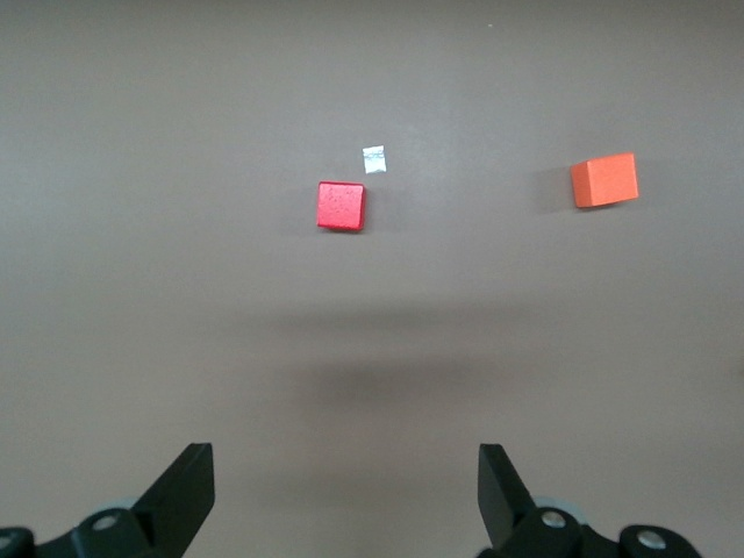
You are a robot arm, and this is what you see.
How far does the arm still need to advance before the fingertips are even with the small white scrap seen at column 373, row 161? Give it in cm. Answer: 38.2 centimeters
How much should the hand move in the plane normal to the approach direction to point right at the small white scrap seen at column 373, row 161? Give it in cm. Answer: 0.7 centimeters to the right, 17.4 centimeters up
